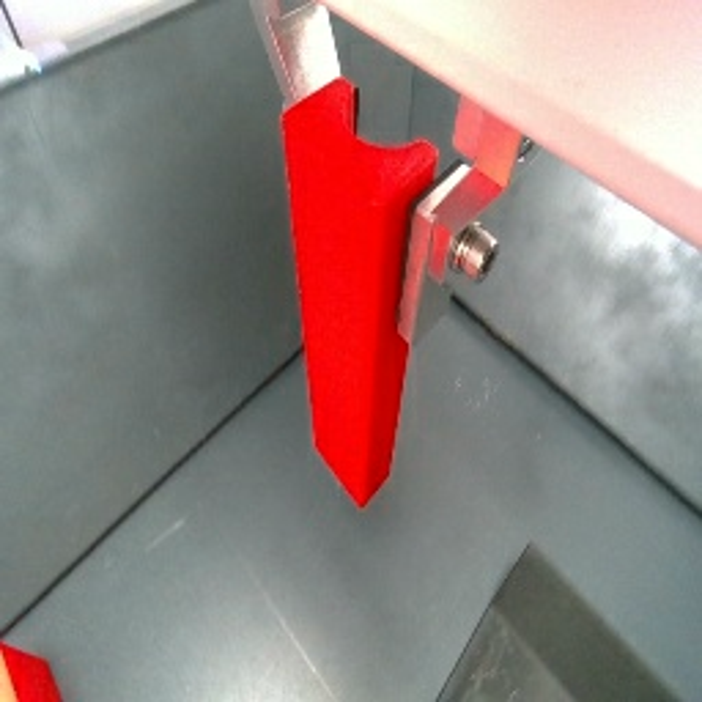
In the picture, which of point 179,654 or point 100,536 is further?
point 100,536

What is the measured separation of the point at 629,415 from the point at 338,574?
0.787 feet

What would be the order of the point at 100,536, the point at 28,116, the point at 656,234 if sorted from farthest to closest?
the point at 656,234, the point at 100,536, the point at 28,116

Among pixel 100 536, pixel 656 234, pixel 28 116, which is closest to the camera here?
pixel 28 116

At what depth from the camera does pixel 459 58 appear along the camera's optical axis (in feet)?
0.247

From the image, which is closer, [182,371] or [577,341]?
[182,371]

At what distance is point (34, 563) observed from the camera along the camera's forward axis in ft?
0.894

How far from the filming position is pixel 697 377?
12.18 inches

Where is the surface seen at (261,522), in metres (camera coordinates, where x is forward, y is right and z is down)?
(0.307, -0.058, 0.090)

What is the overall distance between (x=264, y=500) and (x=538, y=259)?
10.56 inches

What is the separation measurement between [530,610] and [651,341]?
0.598ft

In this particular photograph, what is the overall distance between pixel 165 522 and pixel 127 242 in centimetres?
15.0

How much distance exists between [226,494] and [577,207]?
32.7 cm

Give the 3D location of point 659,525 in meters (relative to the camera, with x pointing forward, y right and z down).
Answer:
(0.311, 0.231, 0.094)

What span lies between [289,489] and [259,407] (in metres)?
0.060

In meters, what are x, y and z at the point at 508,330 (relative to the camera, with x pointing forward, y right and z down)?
(0.373, 0.144, -0.015)

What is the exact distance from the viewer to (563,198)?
354 millimetres

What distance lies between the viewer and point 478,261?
0.368ft

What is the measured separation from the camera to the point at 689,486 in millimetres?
310

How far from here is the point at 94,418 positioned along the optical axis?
288 mm

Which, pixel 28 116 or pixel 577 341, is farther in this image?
pixel 577 341

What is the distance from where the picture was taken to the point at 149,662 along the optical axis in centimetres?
26.5

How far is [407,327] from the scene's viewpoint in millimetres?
137
